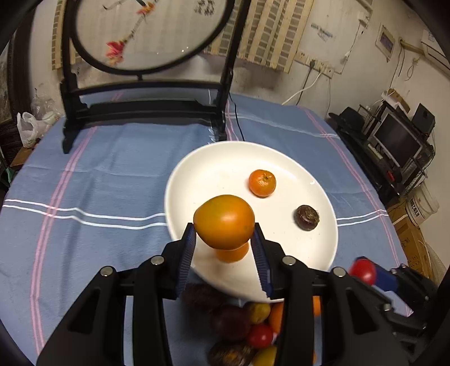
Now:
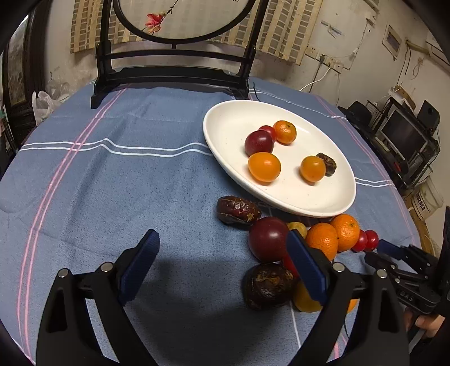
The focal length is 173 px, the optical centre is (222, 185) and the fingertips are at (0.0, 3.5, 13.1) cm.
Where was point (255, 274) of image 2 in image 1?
[214, 353]
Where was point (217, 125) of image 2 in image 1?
[185, 186]
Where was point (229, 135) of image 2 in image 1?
[199, 197]
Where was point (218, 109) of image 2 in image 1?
[187, 164]
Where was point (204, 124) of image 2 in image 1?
[167, 193]
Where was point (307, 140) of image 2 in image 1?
[289, 188]
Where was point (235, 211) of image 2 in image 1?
[199, 302]
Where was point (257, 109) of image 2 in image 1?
[233, 153]
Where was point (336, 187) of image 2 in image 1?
[316, 242]
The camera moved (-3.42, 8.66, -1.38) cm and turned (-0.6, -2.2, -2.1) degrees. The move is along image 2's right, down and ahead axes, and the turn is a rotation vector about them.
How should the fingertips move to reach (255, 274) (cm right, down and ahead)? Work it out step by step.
In image 1: (214, 353)
Lens distortion: too large to triangulate
Depth ≈ 12.4 cm
Right of the camera ≈ 2.7 cm
Down from the camera ≈ 7.2 cm
From the fingertips = (right, down, depth) - fingertips = (2.7, 7.2, 12.4) - (0.0, 3.5, 13.1) = (2.7, 3.7, -0.7) cm
Is that point where the fingertips would close? no
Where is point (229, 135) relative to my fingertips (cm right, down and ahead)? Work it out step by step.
In image 1: (199, 197)
Lens distortion: small
Corrected for the turn = (199, 197) rotated by (0.6, 2.2, 2.1) degrees = (205, 194)
Shift in y = 194 - 135 = 59 px
Pixels from centre = 194 - 185 = 9 px
Depth = (focal length × move down - pixels from centre × move ahead) / shift = (173 × 8.66 - 9 × (-1.38)) / 59 = (1498.18 - (-12.42)) / 59 = 1510.6 / 59 = 25.6 cm
Right of the camera ≈ 1.1 cm
Down from the camera ≈ -7.6 cm
From the fingertips = (right, down, depth) - fingertips = (1.1, -7.6, 25.6) - (0.0, 3.5, 13.1) = (1.1, -11.1, 12.5) cm
Is that point where the fingertips would close? no
